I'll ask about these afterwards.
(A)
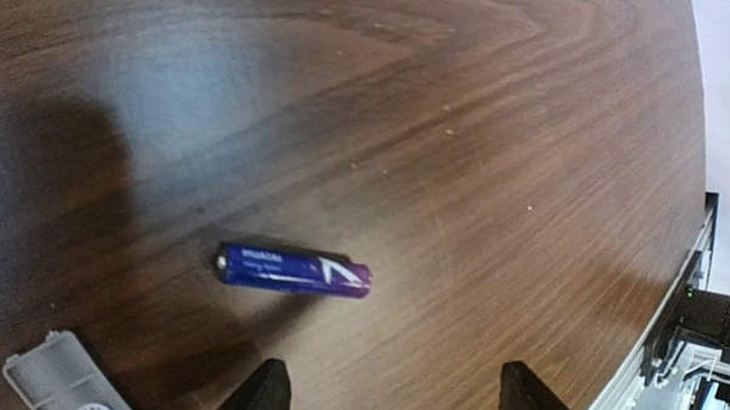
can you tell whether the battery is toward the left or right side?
left
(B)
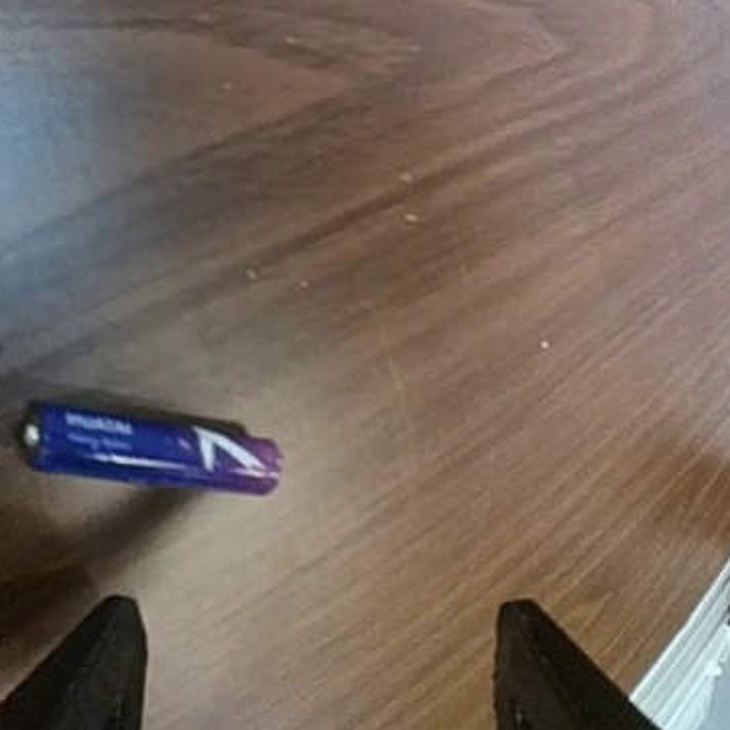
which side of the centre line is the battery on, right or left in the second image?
left
